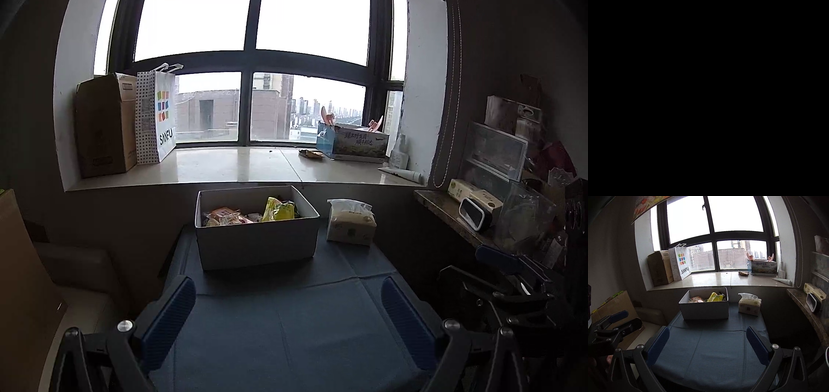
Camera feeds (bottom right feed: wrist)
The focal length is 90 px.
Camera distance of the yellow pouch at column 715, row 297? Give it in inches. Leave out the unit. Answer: 23.0
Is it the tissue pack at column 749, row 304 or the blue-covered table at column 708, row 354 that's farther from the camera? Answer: tissue pack
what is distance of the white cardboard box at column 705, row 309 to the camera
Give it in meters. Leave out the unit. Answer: 0.531
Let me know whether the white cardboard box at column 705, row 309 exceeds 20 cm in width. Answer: Yes.
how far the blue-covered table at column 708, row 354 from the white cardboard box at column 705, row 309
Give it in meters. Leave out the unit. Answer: 0.255
